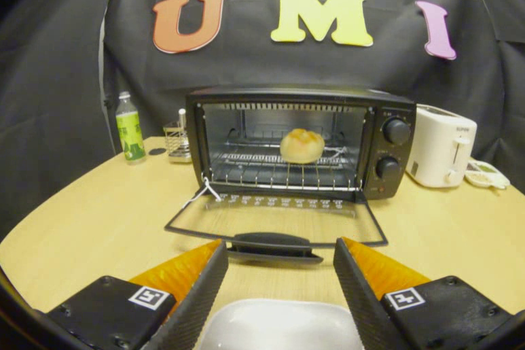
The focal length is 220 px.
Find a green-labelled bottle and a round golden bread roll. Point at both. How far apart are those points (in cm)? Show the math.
Green-labelled bottle: pixel (129, 128), depth ≈ 44.0 cm
Round golden bread roll: pixel (302, 145), depth ≈ 32.0 cm
Gap in the image plane ≈ 40.4 cm
Depth gap = 44.0 − 32.0 = 12.0 cm
Distance = √(gap in the image plane² + depth gap²) = √(40.4² + 12.0²) = 42.1 cm
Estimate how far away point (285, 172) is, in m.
0.384
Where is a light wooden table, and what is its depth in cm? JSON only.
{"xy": [115, 229], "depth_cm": 27.0}
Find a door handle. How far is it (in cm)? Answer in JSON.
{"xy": [276, 244], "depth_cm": 21.7}
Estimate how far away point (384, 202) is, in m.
0.349
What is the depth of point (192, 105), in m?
0.288
